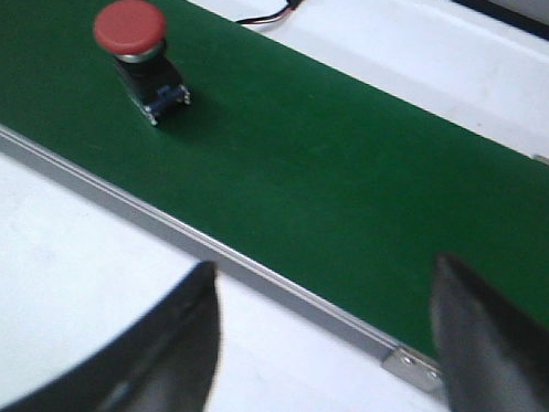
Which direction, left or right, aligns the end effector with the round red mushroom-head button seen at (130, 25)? Left.
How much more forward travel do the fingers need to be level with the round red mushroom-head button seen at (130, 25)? Approx. 212 millimeters.
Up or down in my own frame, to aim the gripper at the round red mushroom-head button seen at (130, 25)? Up.
